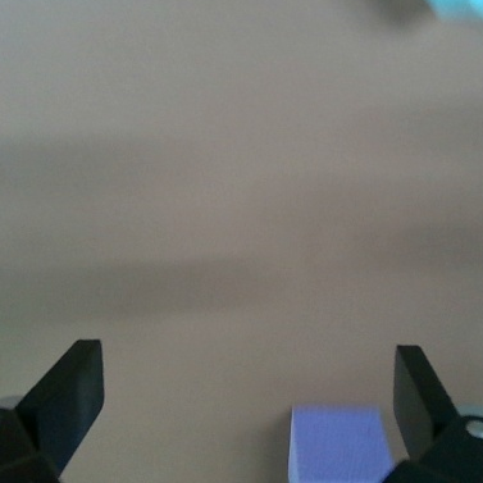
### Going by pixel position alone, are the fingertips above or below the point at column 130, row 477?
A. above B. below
A

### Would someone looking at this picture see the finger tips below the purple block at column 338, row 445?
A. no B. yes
A

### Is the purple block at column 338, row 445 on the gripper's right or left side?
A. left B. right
B

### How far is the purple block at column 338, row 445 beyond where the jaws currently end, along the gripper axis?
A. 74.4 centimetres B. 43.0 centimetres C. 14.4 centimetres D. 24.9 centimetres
C

